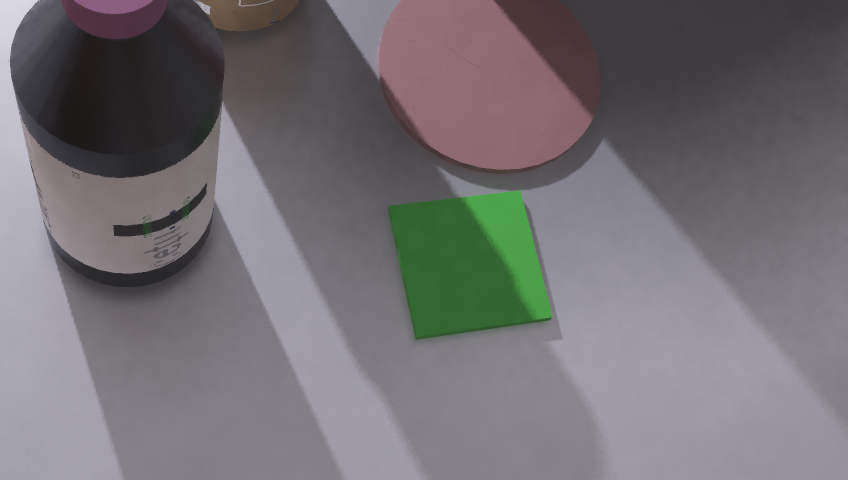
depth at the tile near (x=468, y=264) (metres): 0.51
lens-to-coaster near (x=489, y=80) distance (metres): 0.55
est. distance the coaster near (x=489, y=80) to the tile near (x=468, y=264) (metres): 0.09
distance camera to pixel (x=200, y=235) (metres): 0.48
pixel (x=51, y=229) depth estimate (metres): 0.47
